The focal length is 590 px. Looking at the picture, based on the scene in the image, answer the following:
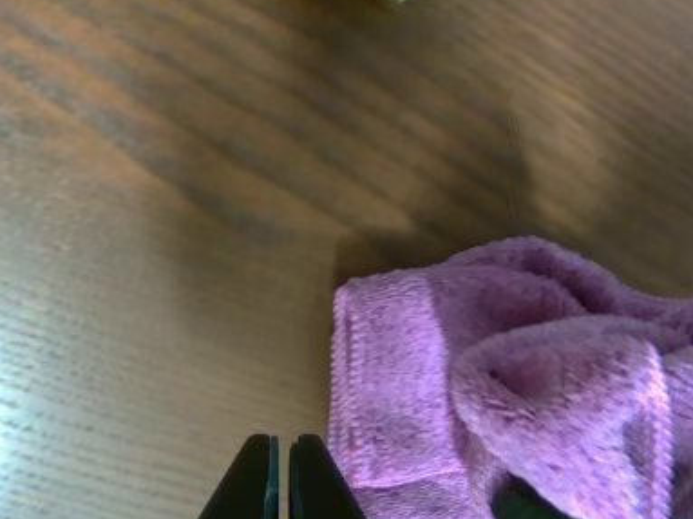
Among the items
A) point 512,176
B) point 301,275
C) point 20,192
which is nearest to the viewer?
point 20,192

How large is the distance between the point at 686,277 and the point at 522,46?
0.413ft

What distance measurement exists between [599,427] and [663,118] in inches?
6.85

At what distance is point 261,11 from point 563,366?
0.139 m

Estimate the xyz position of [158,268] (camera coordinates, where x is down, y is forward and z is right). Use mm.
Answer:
(3, 183, -60)

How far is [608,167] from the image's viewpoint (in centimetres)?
24.8

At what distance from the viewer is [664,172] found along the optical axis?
0.260 m

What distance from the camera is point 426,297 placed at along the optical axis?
0.186 meters

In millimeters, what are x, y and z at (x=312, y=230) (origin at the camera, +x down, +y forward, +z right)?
(-10, 202, -12)

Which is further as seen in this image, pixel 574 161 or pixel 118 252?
pixel 574 161

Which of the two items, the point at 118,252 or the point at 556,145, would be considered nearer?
the point at 118,252

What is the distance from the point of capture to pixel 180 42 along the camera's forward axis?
0.587 feet

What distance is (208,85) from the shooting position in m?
0.184

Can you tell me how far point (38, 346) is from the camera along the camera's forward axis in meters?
0.170

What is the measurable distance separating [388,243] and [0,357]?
132 millimetres

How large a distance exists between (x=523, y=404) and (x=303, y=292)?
0.285 feet

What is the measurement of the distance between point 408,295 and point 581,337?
5.4 centimetres

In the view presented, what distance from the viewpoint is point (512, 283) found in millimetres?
194

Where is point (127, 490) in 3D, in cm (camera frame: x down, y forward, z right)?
(7.6, 18.5, -7.2)

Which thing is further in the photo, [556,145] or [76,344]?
[556,145]

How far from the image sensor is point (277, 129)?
19.4cm

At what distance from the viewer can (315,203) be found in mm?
201

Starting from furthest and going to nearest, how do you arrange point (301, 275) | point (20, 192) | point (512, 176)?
point (512, 176) > point (301, 275) > point (20, 192)
